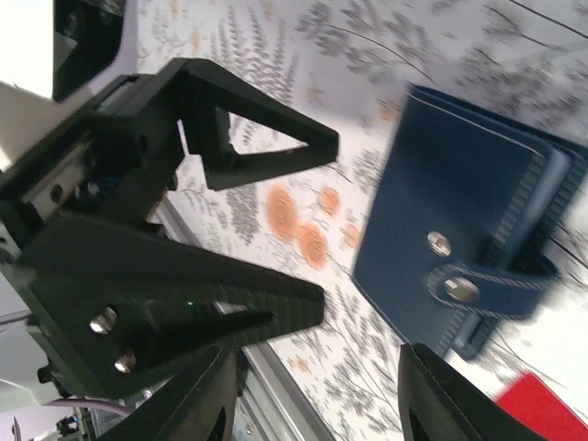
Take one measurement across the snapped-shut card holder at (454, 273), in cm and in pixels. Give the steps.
Physical size ≈ 7.8 cm
Opposite edges: (373, 201), (547, 259)
Size in the image = √((547 - 373)² + (259 - 201)²) = 183 px
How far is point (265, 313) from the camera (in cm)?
12.4
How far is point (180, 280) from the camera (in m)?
0.106
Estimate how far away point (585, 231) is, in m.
0.139
